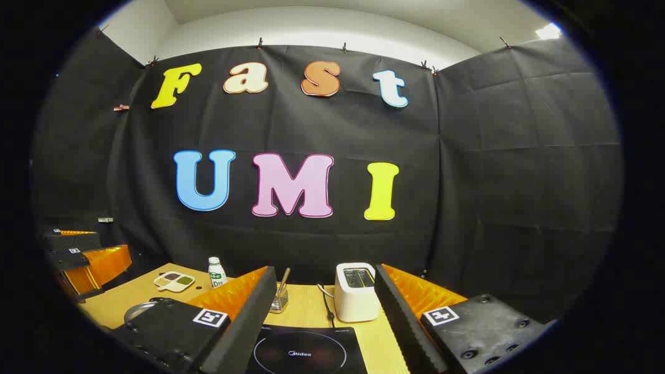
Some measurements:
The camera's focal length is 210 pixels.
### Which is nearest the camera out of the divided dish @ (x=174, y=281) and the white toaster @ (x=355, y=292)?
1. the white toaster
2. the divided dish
1.

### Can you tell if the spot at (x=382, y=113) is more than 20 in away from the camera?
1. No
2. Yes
2.

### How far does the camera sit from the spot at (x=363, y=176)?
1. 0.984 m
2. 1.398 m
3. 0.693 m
1.

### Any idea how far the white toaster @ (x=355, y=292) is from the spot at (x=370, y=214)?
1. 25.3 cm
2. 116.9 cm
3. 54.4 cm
3.

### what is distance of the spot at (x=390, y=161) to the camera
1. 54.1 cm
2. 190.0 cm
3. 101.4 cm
3.

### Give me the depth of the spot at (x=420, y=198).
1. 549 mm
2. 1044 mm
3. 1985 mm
2.

